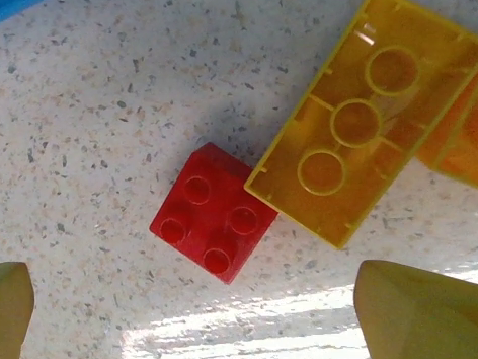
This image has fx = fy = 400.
From the camera, how far is the upturned yellow lego near column 363, row 145? I need it in mm. Number only. Answer: 104
From the camera, how far is the small red lego near column 213, row 225? I need it in mm. Number only. Answer: 122
How wide does the hand have to open to take the small red lego near column 213, row 225? I need it in mm. Number only. Answer: 31
